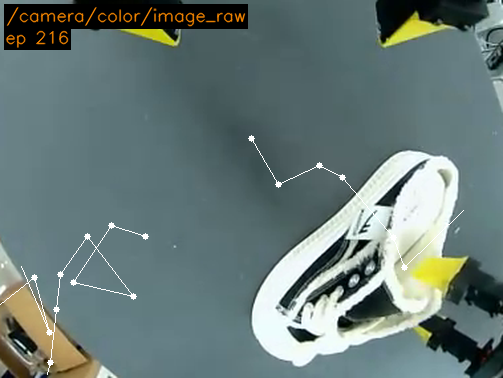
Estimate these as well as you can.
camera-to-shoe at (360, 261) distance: 20.3 cm
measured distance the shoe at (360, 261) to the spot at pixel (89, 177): 26.7 cm
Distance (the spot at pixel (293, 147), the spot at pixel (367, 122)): 7.5 cm
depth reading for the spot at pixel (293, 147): 24.9 cm
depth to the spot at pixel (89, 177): 25.7 cm
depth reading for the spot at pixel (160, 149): 24.9 cm
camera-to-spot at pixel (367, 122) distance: 24.2 cm
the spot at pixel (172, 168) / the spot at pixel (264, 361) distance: 27.2 cm
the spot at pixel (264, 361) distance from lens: 32.1 cm
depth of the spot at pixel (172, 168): 25.4 cm
